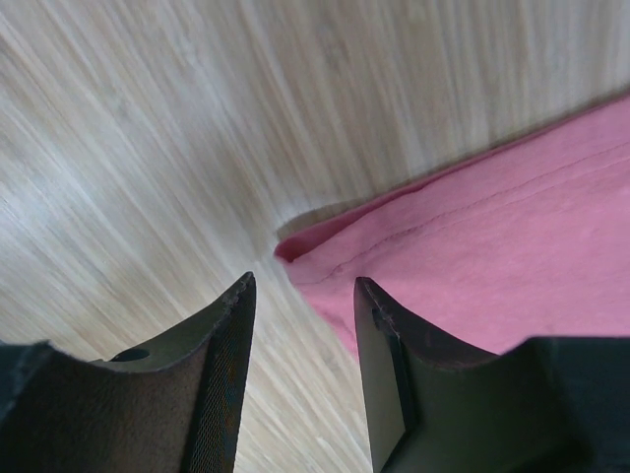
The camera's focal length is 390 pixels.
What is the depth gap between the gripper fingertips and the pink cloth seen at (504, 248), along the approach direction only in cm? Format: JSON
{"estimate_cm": 1.0}
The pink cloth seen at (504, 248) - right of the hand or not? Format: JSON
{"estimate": true}
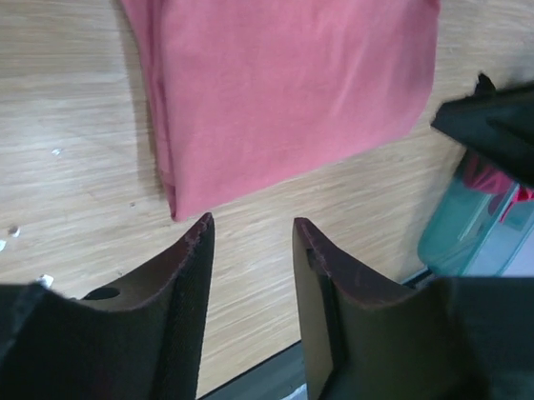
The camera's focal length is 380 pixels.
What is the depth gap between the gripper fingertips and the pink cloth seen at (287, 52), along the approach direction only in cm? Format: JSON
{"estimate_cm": 12.0}
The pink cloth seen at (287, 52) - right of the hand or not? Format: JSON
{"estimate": true}
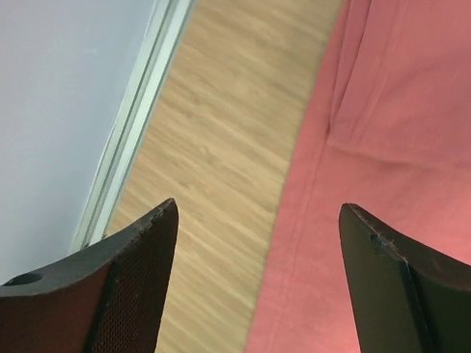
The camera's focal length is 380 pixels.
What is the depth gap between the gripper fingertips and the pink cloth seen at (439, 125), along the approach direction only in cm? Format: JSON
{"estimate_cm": 7.9}
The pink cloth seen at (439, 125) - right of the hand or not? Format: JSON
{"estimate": true}
